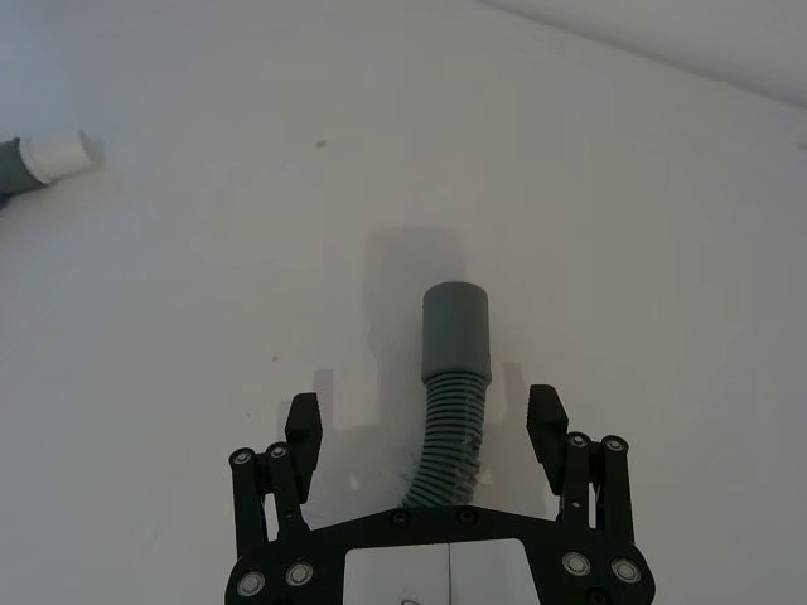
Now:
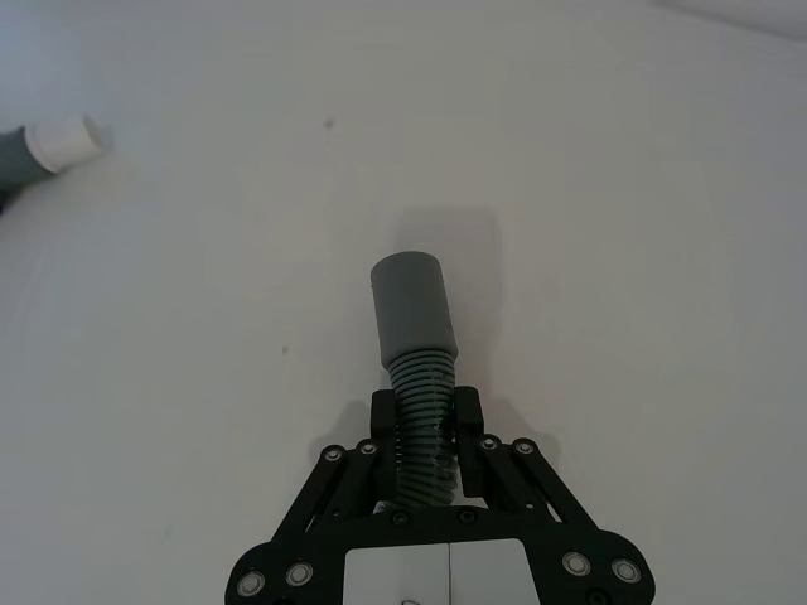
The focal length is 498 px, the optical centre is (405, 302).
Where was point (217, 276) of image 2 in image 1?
[206, 289]
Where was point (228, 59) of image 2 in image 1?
[222, 83]
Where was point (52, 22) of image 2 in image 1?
[47, 37]
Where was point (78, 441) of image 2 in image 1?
[63, 446]
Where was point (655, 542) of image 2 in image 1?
hidden
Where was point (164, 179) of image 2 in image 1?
[156, 194]
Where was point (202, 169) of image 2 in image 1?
[194, 186]
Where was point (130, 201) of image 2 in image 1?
[122, 213]
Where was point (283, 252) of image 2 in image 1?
[271, 268]
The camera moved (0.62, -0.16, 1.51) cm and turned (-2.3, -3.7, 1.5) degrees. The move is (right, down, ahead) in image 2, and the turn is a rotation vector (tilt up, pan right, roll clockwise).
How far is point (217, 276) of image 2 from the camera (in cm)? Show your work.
Same point in image 1: (206, 289)
Lens distortion: small
With the camera's turn undone = (206, 289) rotated by (2.3, 3.7, -1.5) degrees = (242, 274)
Parallax in x = 242 - 217 = 25 px
Pixels from centre = 242 - 405 = -163 px
Depth = (focal length * move right - pixels from centre * move ahead) / parallax = (498 * 0.62 - (-163) * 1.51) / 25 = (308.76 - (-246.13)) / 25 = 554.89 / 25 = 22.2 cm
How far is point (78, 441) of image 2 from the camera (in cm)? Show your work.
Same point in image 1: (63, 446)
Lens distortion: small
With the camera's turn undone = (63, 446) rotated by (2.3, 3.7, -1.5) degrees = (115, 427)
Parallax in x = 115 - 78 = 37 px
Pixels from centre = 115 - 405 = -290 px
Depth = (focal length * move right - pixels from centre * move ahead) / parallax = (498 * 0.62 - (-290) * 1.51) / 37 = (308.76 - (-437.9)) / 37 = 746.66 / 37 = 20.2 cm
